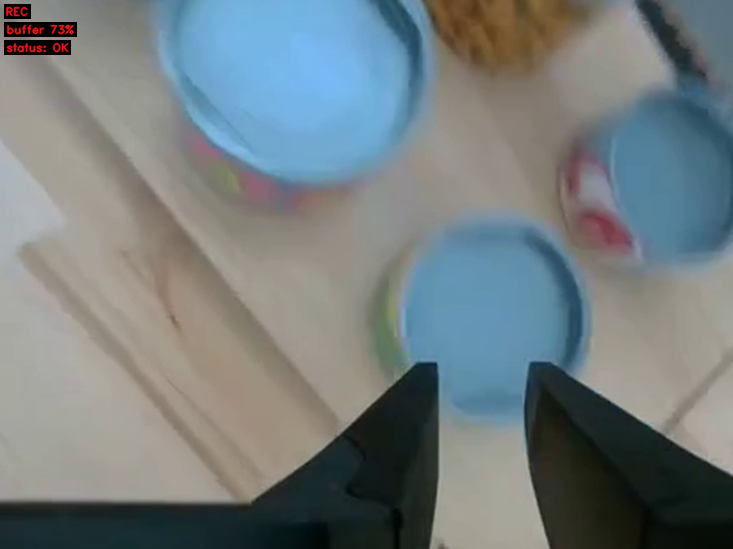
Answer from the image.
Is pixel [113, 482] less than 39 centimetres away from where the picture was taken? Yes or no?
Yes.

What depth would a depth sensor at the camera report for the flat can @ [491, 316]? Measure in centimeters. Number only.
19.4

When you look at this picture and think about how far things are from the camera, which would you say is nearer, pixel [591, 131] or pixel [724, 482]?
pixel [724, 482]

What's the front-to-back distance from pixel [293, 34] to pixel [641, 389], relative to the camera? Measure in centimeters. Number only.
7.7

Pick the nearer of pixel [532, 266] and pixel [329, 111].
pixel [329, 111]

